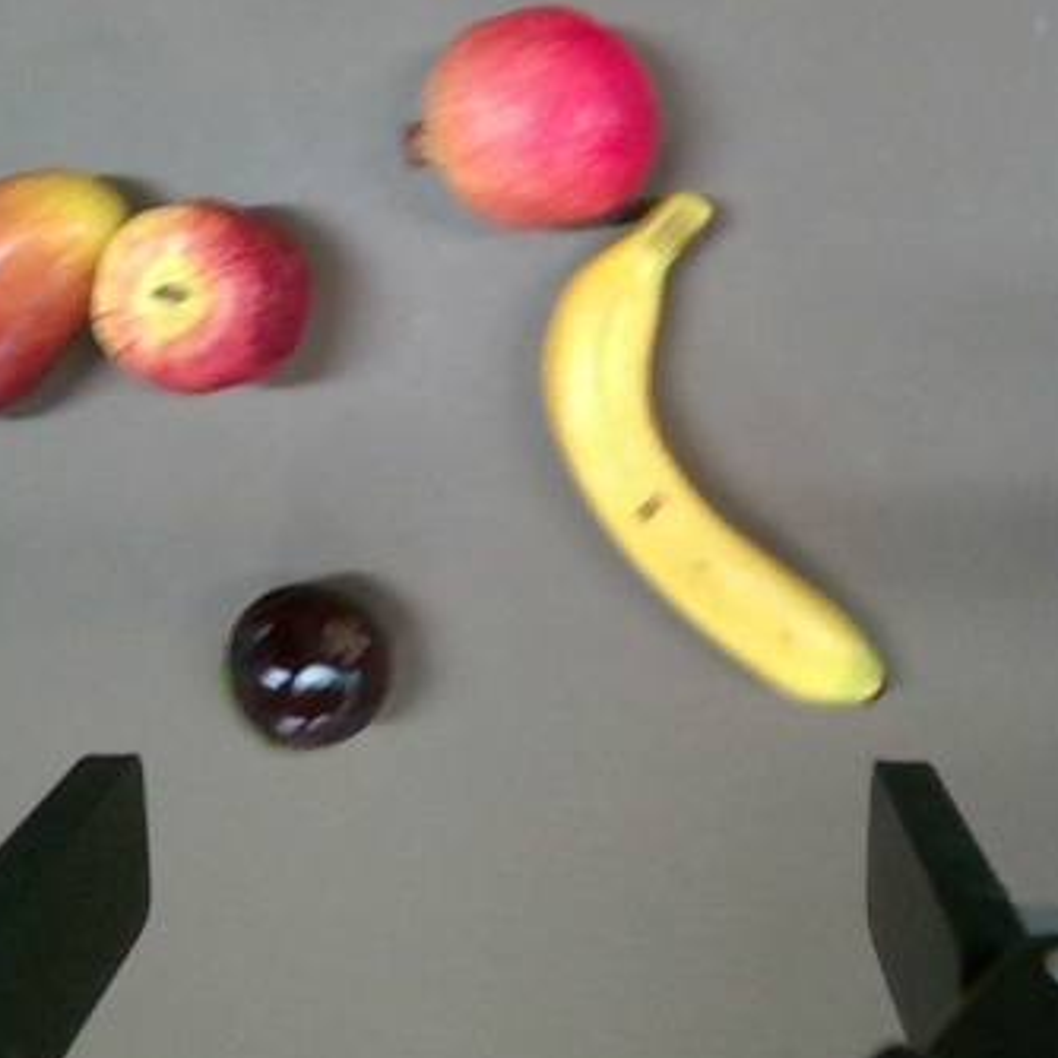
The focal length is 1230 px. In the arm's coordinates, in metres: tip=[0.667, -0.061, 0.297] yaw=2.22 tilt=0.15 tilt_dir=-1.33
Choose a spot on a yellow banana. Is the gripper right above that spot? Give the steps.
Yellow banana: at (669, 492)
Where the gripper would land: (660, 516)
Error right in the image ≈ 0.002 m
Error up in the image ≈ 0.008 m
Image right, in the arm's axes = (cos(yaw), sin(yaw)) = (cos(2.22), sin(2.22)) = (-0.605, 0.797)
Image up, in the arm's axes = (-sin(yaw), cos(yaw)) = (-0.797, -0.605)
Move = error right · image right + error up · image up = 0.002 · (-0.605, 0.797) + 0.008 · (-0.797, -0.605) = (-0.008, -0.003) m
Goal = tip + move = (0.667, -0.061) + (-0.008, -0.003) = (0.659, -0.064) m
Length of the move = √((-0.008)² + (-0.003)²) = 0.009 m
Lined up (within 0.02 m)? 0.009 < 0.02, so yes
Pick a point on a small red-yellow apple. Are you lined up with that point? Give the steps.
Small red-yellow apple: at (197, 293)
Where the gripper would land: (660, 516)
Error right in the image ≈ -0.153 m
Error up in the image ≈ 0.080 m
Image right, in the arm's axes = (cos(yaw), sin(yaw)) = (cos(2.22), sin(2.22)) = (-0.605, 0.797)
Image up, in the arm's axes = (-sin(yaw), cos(yaw)) = (-0.797, -0.605)
Move = error right · image right + error up · image up = -0.153 · (-0.605, 0.797) + 0.080 · (-0.797, -0.605) = (0.029, -0.170) m
Goal = tip + move = (0.667, -0.061) + (0.029, -0.170) = (0.696, -0.231) m
Length of the move = √(0.029² + (-0.170)²) = 0.172 m
Lined up (within 0.02 m)? 0.172 ≥ 0.02, so no
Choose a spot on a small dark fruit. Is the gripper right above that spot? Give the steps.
Small dark fruit: at (312, 663)
Where the gripper would land: (660, 516)
Error right in the image ≈ -0.123 m
Error up in the image ≈ -0.052 m
Image right, in the arm's axes = (cos(yaw), sin(yaw)) = (cos(2.22), sin(2.22)) = (-0.605, 0.797)
Image up, in the arm's axes = (-sin(yaw), cos(yaw)) = (-0.797, -0.605)
Move = error right · image right + error up · image up = -0.123 · (-0.605, 0.797) + (-0.052) · (-0.797, -0.605) = (0.116, -0.067) m
Goal = tip + move = (0.667, -0.061) + (0.116, -0.067) = (0.783, -0.128) m
Length of the move = √(0.116² + (-0.067)²) = 0.134 m
Lined up (within 0.02 m)? 0.134 ≥ 0.02, so no
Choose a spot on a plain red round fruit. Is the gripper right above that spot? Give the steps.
Plain red round fruit: at (536, 112)
Where the gripper would land: (660, 516)
Error right in the image ≈ -0.034 m
Error up in the image ≈ 0.134 m
Image right, in the arm's axes = (cos(yaw), sin(yaw)) = (cos(2.22), sin(2.22)) = (-0.605, 0.797)
Image up, in the arm's axes = (-sin(yaw), cos(yaw)) = (-0.797, -0.605)
Move = error right · image right + error up · image up = -0.034 · (-0.605, 0.797) + 0.134 · (-0.797, -0.605) = (-0.086, -0.108) m
Goal = tip + move = (0.667, -0.061) + (-0.086, -0.108) = (0.581, -0.169) m
Length of the move = √((-0.086)² + (-0.108)²) = 0.138 m
Lined up (within 0.02 m)? 0.138 ≥ 0.02, so no
